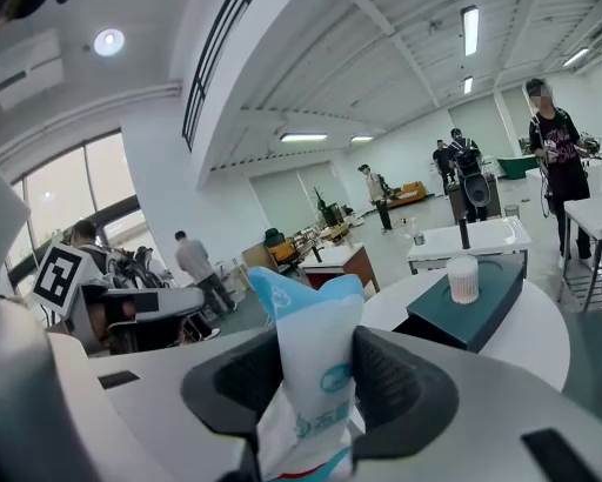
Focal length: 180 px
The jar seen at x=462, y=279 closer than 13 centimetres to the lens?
no

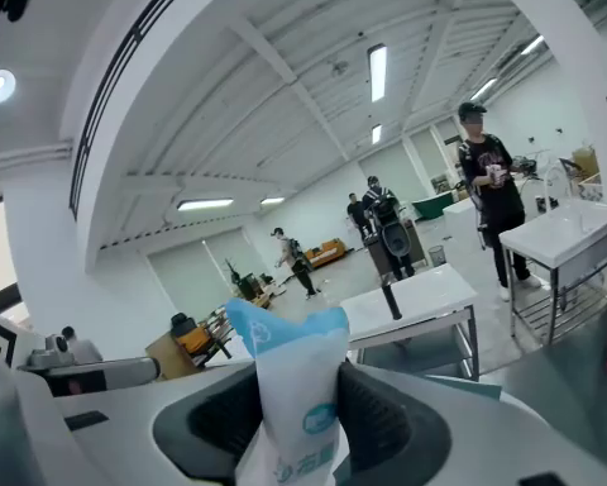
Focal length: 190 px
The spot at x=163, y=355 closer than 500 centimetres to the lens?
yes

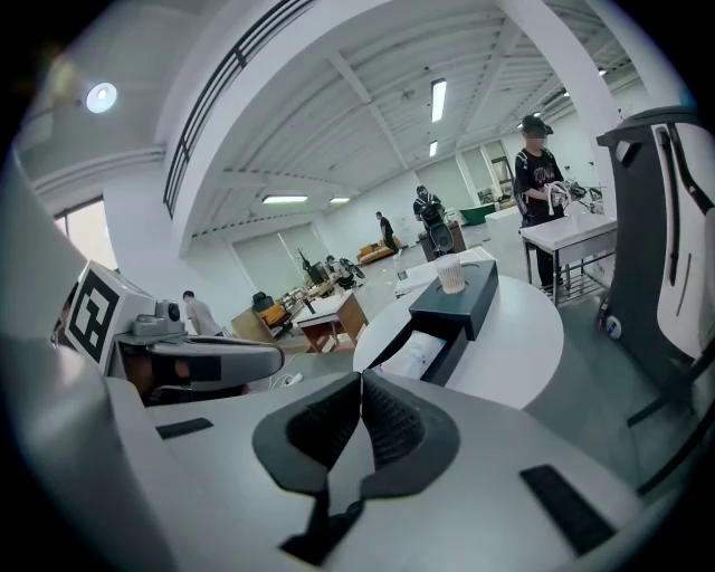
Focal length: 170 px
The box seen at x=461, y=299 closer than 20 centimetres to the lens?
no

